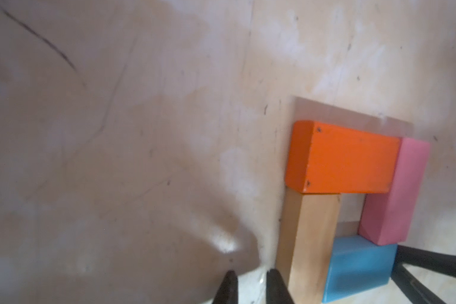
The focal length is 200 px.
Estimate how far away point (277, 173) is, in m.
0.10
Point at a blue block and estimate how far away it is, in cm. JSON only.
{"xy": [361, 263], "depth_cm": 11.6}
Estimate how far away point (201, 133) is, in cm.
7.9
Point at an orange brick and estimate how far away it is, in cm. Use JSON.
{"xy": [341, 160], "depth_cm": 9.2}
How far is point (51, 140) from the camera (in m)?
0.06
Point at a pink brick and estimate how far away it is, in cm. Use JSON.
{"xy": [389, 209], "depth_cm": 11.5}
